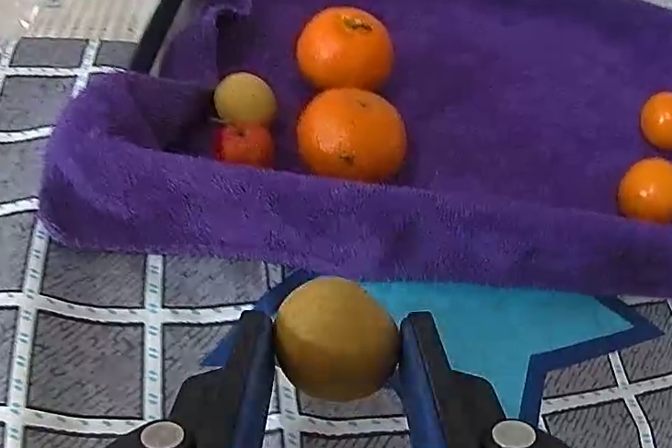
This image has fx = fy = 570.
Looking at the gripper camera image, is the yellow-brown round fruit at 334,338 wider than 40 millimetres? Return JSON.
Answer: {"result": false}
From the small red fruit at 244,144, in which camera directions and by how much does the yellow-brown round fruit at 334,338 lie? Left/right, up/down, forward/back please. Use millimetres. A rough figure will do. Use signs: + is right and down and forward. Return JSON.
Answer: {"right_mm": 33, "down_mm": 45, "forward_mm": -93}
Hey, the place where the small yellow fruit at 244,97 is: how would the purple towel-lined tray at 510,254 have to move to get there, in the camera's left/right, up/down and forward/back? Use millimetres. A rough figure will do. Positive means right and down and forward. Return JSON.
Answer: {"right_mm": -98, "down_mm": -59, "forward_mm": 26}
